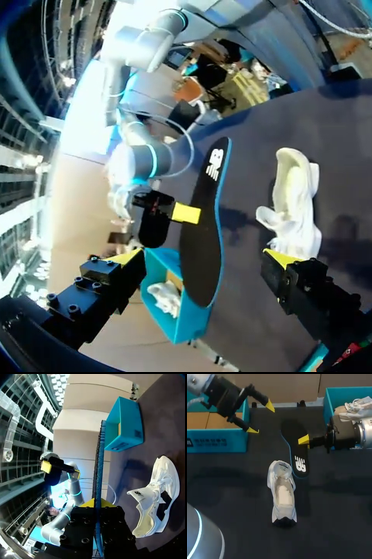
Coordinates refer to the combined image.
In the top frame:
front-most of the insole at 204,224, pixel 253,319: the insole at 204,224
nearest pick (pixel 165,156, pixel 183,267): pixel 183,267
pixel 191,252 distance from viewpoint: 8.8 in
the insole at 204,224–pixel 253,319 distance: 15.2 in
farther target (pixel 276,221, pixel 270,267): pixel 276,221
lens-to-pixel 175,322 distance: 20.9 in
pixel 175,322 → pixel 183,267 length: 21.7 in
